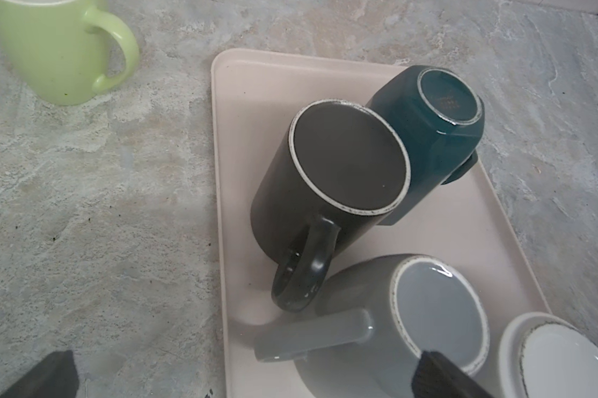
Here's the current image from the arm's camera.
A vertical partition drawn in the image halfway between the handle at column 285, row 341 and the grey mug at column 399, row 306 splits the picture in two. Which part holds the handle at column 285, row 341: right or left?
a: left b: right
a

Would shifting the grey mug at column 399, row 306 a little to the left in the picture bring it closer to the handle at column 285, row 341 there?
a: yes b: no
a

